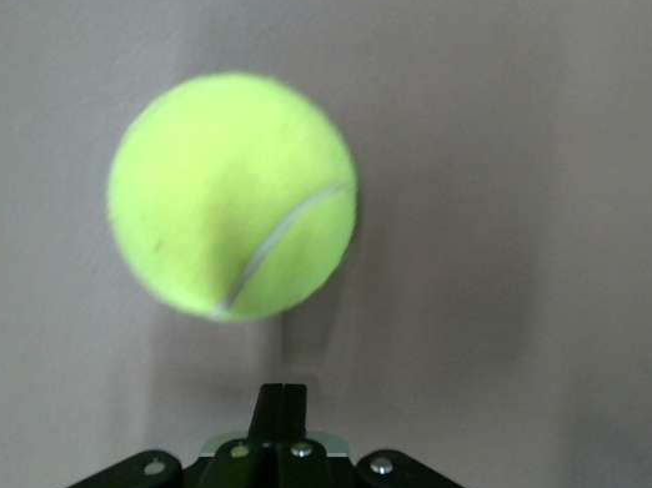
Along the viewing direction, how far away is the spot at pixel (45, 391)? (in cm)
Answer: about 16.5 centimeters
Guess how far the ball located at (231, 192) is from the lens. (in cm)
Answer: about 12.2 centimeters
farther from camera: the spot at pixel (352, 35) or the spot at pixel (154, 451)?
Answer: the spot at pixel (352, 35)
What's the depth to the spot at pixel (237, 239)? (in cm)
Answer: about 12.5 centimeters
